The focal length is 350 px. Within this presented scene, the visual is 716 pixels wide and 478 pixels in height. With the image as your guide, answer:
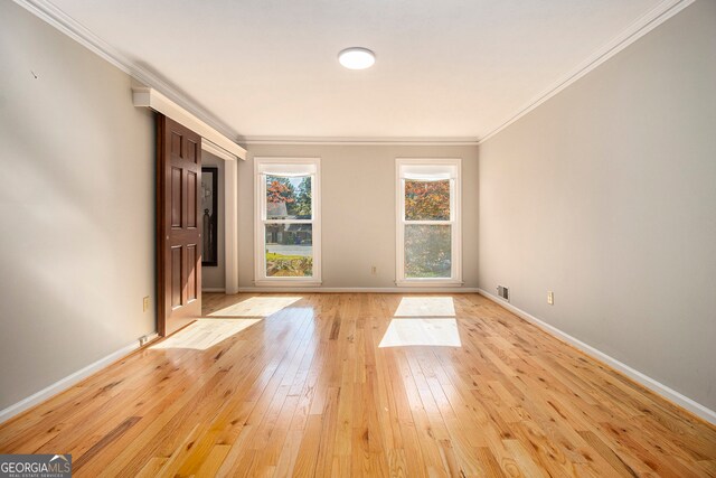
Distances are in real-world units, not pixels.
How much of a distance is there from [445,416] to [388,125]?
3835 millimetres

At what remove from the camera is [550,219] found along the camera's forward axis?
3.52m

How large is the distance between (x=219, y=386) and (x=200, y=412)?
1.09 feet

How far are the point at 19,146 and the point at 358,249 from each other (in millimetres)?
4132

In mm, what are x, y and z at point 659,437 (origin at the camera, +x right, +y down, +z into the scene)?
(1510, 992, 1777)

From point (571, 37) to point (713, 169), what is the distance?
1.35 m

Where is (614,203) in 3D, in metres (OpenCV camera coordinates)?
(1.93, -0.27, 2.67)

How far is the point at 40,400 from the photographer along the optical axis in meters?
2.15

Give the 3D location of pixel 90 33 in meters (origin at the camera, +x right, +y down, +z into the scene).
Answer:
(-1.92, -1.47, 2.54)

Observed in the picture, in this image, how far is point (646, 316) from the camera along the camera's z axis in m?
2.40

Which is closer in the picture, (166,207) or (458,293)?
(166,207)

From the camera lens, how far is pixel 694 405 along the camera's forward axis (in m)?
2.01

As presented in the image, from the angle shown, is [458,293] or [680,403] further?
[458,293]

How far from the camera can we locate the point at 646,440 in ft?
5.74

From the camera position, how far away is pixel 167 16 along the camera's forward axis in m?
2.38

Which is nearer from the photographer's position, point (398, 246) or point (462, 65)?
point (462, 65)

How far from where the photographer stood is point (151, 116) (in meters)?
3.32

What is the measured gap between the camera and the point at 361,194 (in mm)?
5609

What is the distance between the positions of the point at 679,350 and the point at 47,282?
3.92 metres

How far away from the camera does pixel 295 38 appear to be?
2.65 meters

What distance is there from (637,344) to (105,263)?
3944 mm

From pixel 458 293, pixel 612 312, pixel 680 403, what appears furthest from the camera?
pixel 458 293

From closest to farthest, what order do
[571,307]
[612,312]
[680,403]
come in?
[680,403], [612,312], [571,307]
